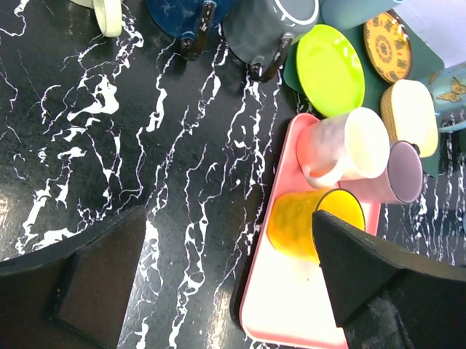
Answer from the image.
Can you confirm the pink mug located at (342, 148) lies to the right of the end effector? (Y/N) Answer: Y
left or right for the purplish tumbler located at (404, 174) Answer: right
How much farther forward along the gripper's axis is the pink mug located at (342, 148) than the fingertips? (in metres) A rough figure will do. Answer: ~0.16 m
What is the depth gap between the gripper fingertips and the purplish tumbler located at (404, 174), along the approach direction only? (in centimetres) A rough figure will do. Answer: ~18 cm
